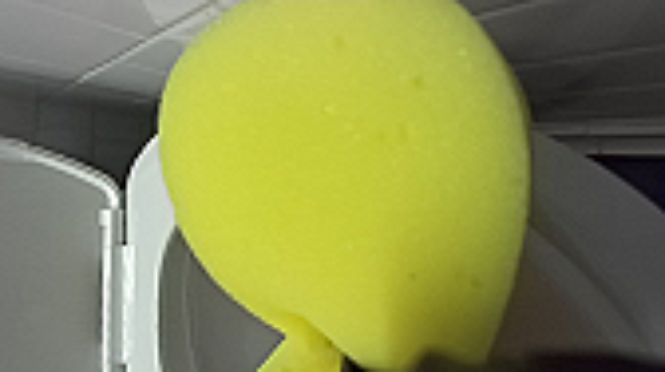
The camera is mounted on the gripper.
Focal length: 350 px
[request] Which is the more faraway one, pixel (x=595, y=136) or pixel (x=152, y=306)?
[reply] Pixel (x=595, y=136)
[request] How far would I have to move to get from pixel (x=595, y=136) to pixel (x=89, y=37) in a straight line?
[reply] Roughly 52.7 cm
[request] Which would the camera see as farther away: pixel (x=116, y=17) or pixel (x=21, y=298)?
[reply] Pixel (x=21, y=298)
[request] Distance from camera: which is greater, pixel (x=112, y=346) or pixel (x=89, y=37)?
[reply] Pixel (x=112, y=346)
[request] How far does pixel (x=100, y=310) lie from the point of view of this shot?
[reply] Roughly 38.7 cm
